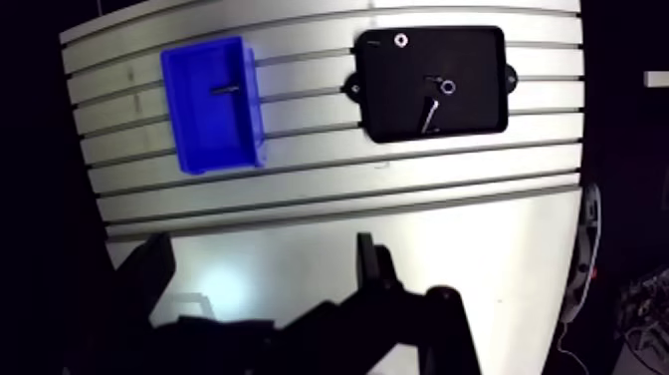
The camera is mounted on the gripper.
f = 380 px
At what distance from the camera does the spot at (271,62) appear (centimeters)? 47.9 centimeters
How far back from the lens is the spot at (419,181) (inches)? 21.1 inches
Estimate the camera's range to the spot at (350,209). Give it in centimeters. 55.3 centimeters
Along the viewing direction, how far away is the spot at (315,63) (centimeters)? 47.6 centimeters
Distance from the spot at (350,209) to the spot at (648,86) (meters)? 1.839 meters
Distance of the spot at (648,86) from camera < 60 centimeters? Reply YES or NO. NO
